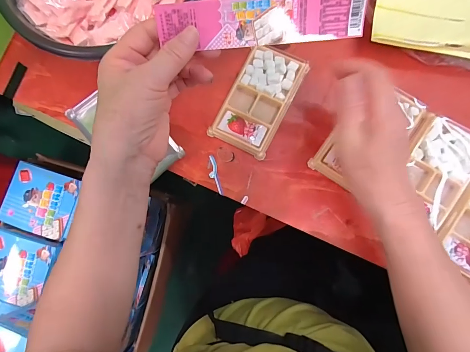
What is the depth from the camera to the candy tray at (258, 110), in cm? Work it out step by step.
Opposite edges: (282, 51), (234, 146)
Real size across the view: about 13.7 cm
Size in the image = sqrt((282 - 234)^2 + (146 - 51)^2) = 106 px
Focal length: about 300 px
Distance = focal length * real size / size in the image = 300 * 13.7 / 106 = 38.8 cm
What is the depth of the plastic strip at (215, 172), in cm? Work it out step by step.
Opposite edges: (210, 154), (219, 194)
Real size across the view: about 5.2 cm
Size in the image = sqrt((219 - 210)^2 + (194 - 154)^2) = 41 px
Distance = focal length * real size / size in the image = 300 * 5.2 / 41 = 38.0 cm
